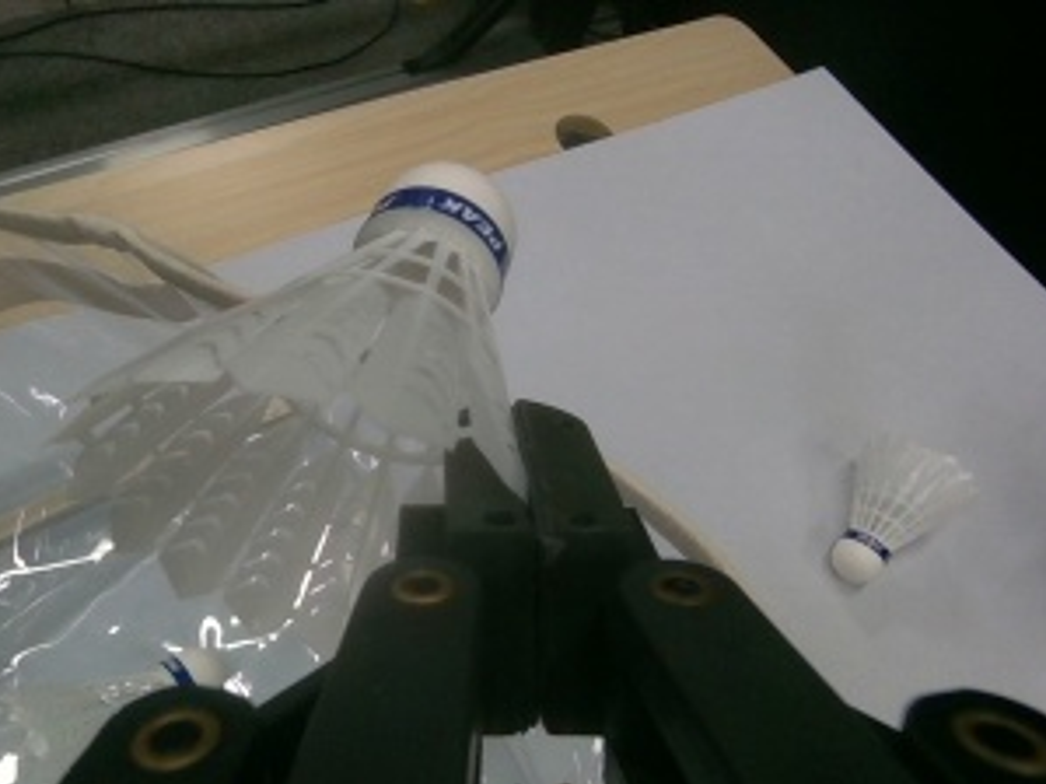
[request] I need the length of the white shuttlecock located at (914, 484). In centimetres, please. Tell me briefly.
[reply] At full length, the white shuttlecock located at (914, 484) measures close to 7.2 cm.
